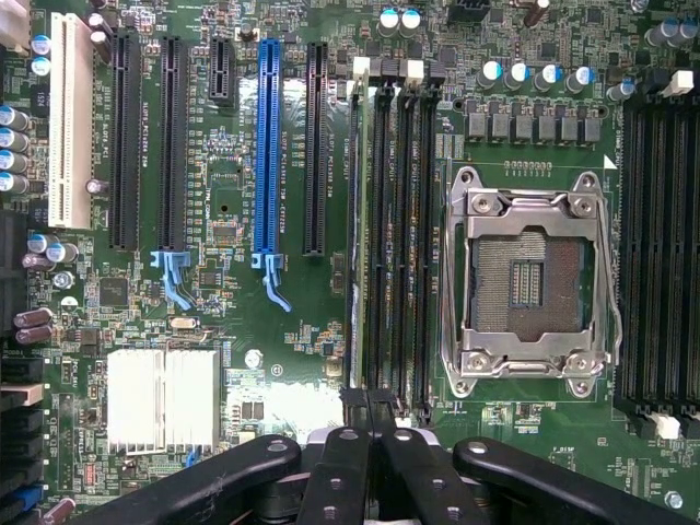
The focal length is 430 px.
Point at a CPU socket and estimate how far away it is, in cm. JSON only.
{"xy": [531, 275], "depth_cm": 19.3}
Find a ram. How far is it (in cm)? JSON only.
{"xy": [364, 219], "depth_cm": 18.7}
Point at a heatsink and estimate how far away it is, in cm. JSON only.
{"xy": [162, 400], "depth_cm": 18.0}
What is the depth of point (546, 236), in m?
0.192
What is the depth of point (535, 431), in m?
0.196
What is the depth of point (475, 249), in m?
0.191
